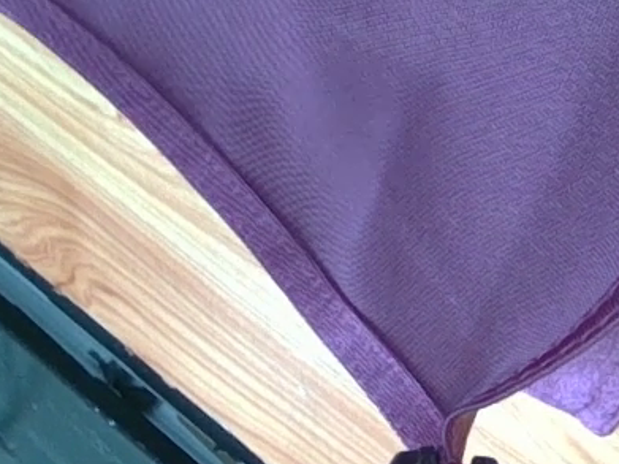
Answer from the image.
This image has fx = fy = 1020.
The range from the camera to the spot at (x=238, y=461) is 30.4cm.
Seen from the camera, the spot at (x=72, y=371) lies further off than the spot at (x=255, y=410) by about 7.3cm.
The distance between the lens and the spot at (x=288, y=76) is 21.1cm.
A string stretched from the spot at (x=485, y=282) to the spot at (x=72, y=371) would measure 19.5cm.
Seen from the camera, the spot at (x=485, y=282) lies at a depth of 19.2cm.
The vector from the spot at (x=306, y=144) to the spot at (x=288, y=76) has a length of 1.4cm.
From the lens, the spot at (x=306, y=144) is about 21.6cm away.
